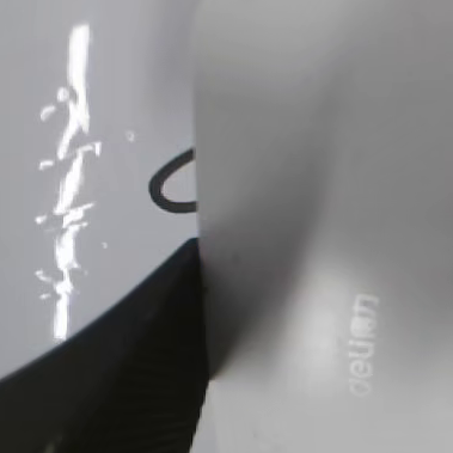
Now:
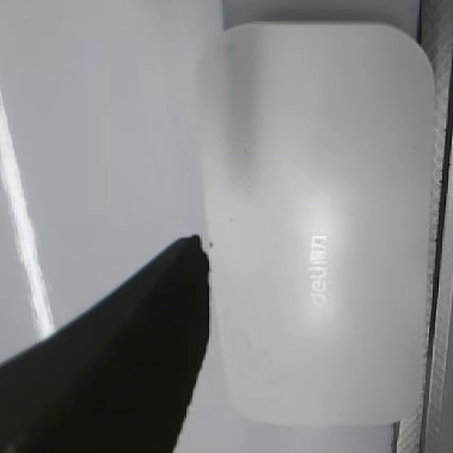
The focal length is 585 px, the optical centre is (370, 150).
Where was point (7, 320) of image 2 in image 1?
out of view
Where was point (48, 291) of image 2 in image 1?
out of view
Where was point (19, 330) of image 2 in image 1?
out of view
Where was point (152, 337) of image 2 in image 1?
on the gripper
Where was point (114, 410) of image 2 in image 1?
on the gripper
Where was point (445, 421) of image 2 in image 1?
out of view
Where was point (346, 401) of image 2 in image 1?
out of view
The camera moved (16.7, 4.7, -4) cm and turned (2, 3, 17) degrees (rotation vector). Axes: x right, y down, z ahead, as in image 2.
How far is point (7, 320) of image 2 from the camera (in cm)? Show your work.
In image 1: out of view, so can't triangulate
Depth by eye ~ 21.6 cm
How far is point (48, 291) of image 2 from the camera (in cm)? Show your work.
In image 1: out of view, so can't triangulate
Depth by eye ~ 21.1 cm
